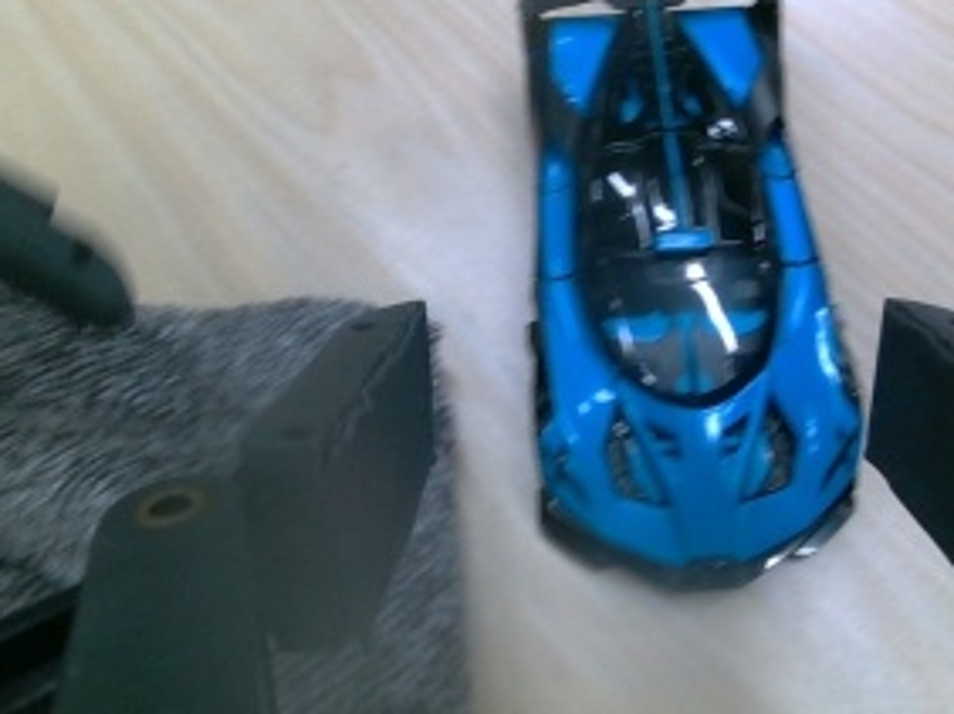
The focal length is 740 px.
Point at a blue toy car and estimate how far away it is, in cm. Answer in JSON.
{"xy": [695, 394], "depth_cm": 15.1}
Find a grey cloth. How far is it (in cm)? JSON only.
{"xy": [38, 417], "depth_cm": 14.0}
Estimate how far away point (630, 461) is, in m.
0.148
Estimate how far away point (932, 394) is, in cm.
8.9
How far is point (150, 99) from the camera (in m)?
0.226
